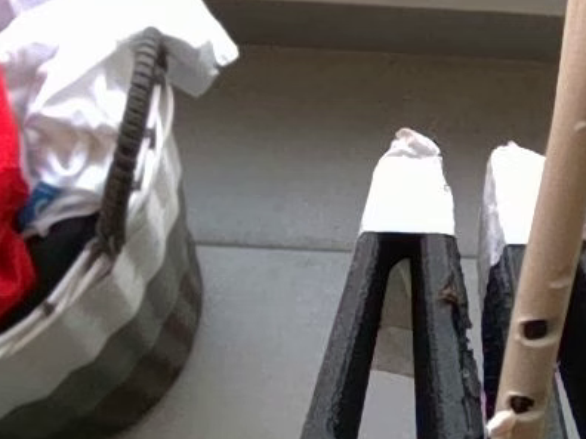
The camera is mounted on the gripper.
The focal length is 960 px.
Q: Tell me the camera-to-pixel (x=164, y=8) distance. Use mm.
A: 624 millimetres.
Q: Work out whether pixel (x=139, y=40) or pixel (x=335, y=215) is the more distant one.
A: Pixel (x=335, y=215).
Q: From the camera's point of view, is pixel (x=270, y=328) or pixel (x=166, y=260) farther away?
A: Pixel (x=270, y=328).
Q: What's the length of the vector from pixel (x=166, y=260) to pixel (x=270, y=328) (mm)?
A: 208 millimetres.
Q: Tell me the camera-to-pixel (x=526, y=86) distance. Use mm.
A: 1000 millimetres.
